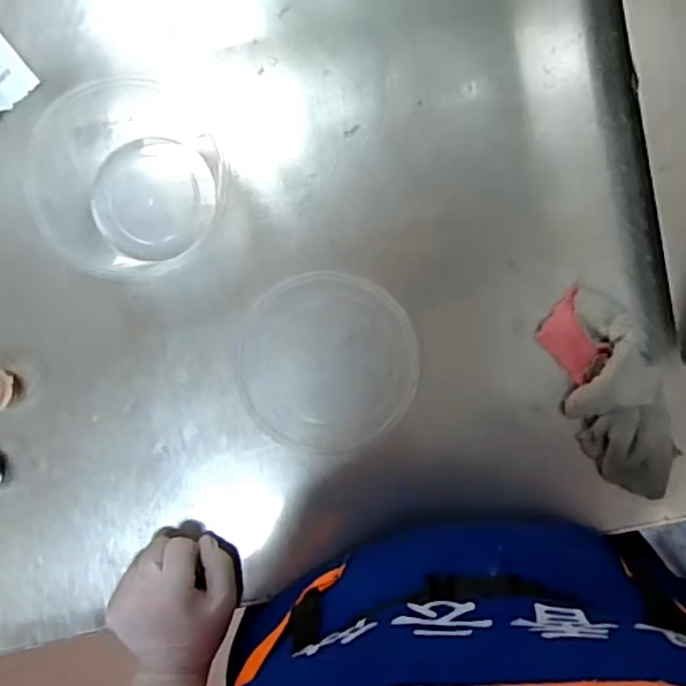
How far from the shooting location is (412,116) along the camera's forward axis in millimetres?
550

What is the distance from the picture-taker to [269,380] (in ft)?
1.77

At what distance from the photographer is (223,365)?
0.54 meters

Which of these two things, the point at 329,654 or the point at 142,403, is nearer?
the point at 329,654

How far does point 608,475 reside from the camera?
0.53 m

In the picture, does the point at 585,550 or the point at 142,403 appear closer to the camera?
the point at 585,550

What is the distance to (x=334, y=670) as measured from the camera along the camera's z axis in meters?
0.28

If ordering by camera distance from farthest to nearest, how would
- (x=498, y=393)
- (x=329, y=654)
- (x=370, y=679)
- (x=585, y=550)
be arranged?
(x=498, y=393) → (x=585, y=550) → (x=329, y=654) → (x=370, y=679)

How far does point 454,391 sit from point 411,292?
0.09 metres

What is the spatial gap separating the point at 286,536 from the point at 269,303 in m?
0.19

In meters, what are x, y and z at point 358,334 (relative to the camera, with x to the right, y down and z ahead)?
(0.012, -0.007, 0.540)

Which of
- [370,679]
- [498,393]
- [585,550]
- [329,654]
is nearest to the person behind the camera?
[370,679]

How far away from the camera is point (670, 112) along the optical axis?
499 millimetres

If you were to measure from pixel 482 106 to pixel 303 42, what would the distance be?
0.16 m

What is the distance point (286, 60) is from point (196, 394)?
285mm

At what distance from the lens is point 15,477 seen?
54.6cm

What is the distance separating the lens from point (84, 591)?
53.9 cm

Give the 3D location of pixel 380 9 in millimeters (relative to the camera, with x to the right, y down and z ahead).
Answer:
(30, -271, 551)

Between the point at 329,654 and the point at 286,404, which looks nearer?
the point at 329,654

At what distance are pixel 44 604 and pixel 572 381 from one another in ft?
1.55

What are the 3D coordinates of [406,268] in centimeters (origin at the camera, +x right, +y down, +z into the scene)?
(5.2, -6.0, 54.8)

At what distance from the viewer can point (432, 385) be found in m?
0.55

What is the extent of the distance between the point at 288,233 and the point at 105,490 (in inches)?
10.16
